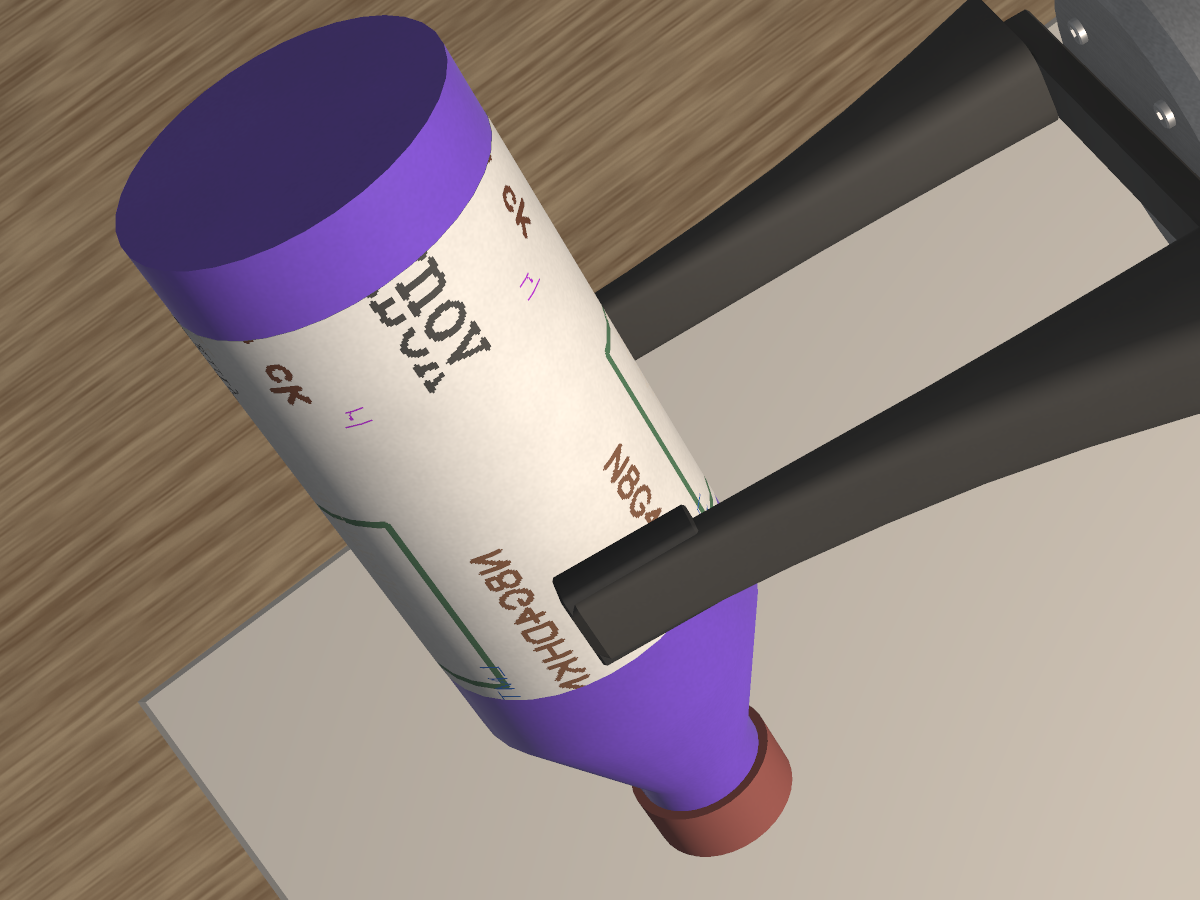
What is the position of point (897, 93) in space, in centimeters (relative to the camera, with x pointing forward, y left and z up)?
(44.2, -5.7, 6.8)

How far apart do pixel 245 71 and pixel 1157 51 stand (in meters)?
0.150

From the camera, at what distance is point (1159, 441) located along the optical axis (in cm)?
68.9

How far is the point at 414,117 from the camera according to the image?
35.0 centimetres

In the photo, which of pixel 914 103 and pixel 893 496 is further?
pixel 914 103

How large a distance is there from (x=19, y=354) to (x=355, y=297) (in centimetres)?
118.1

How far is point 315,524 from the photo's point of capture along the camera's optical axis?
57.23 inches

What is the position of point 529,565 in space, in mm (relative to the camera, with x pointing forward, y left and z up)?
(387, 12, -19)

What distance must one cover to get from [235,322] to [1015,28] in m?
0.173

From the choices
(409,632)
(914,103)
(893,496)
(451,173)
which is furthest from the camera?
(409,632)

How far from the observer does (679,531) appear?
383 millimetres

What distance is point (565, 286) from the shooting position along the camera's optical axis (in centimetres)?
37.8

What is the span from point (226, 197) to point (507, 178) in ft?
0.145

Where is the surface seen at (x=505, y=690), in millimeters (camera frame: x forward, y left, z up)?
(410, 17, -43)

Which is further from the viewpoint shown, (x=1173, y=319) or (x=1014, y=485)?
(x=1014, y=485)

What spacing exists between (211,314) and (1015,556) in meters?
0.378

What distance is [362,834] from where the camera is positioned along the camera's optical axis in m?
0.666

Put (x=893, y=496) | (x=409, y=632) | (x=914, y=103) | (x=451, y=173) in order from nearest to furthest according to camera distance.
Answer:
(x=451, y=173), (x=893, y=496), (x=914, y=103), (x=409, y=632)

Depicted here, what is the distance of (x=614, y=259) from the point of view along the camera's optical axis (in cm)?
149.0

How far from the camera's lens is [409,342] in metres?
0.356

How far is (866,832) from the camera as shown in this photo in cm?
66.4

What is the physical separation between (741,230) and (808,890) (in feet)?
0.921
